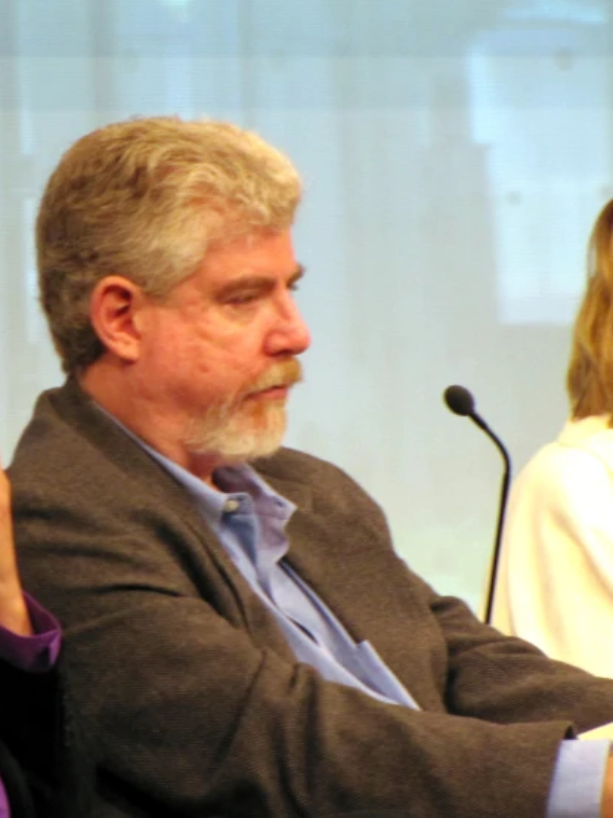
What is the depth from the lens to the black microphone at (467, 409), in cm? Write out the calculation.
Edge pixels: (447, 386), (491, 624)
Real span across the view ≈ 19.6 cm
Apparent span = √((491 − 447)² + (624 − 386)²) = 242 px
Focal length ≈ 7390 px
Distance = focal length × real span ÷ apparent span = 7390 × 19.6 ÷ 242 = 598.5 cm
